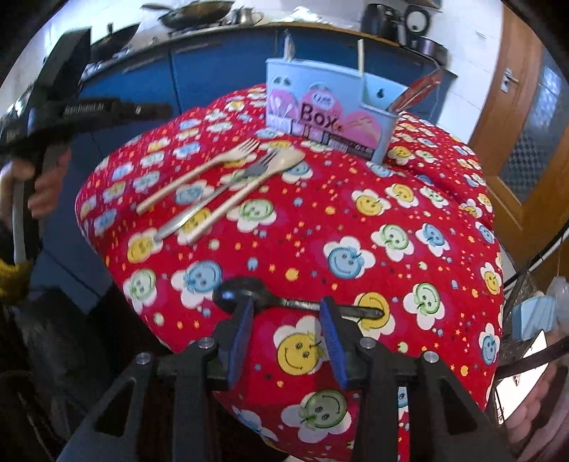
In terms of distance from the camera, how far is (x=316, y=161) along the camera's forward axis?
236 millimetres

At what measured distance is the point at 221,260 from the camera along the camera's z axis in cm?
16.3

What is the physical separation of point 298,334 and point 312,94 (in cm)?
26.7

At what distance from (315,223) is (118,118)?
0.202 metres

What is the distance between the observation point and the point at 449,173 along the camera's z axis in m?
0.253

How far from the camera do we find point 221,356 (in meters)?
0.073

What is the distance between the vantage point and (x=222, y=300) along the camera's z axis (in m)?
0.133

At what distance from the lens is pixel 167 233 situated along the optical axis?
175 millimetres

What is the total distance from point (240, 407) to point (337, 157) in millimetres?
268

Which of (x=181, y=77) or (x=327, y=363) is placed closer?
(x=327, y=363)

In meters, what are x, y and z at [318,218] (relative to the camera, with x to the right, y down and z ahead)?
(0.029, -0.025, 0.187)

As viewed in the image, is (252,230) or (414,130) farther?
(414,130)

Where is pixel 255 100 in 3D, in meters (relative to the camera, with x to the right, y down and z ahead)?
(-0.062, -0.304, 0.377)

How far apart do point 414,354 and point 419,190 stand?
186 millimetres

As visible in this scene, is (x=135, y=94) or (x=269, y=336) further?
(x=135, y=94)

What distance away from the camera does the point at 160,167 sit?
24.1 cm

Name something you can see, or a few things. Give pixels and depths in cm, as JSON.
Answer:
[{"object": "dark metal spoon", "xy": [285, 302], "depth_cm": 14.1}, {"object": "red smiley-flower tablecloth", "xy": [356, 220], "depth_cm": 18.7}]

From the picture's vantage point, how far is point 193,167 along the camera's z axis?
9.30 inches
